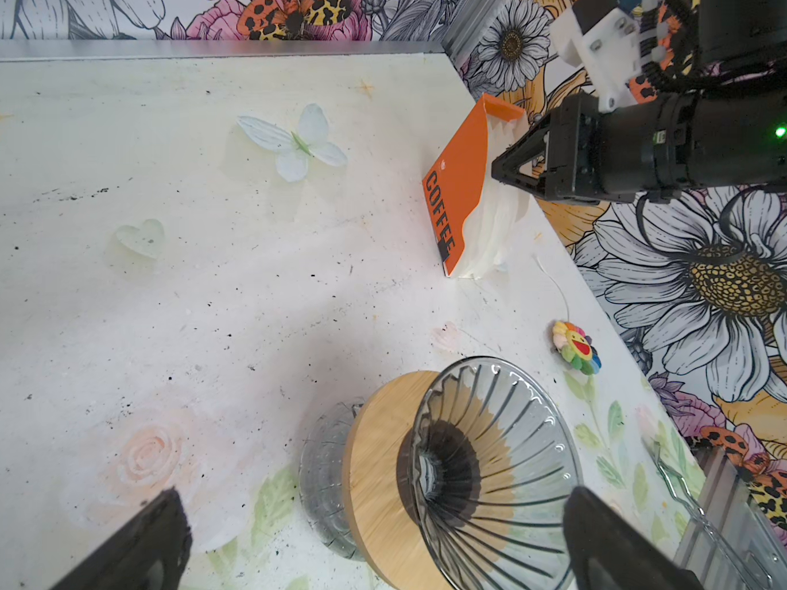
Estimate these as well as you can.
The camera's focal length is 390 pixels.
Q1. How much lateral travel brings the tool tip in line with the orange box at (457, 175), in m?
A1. Right: 0.092 m

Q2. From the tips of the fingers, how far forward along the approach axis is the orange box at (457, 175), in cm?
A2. 36.4 cm

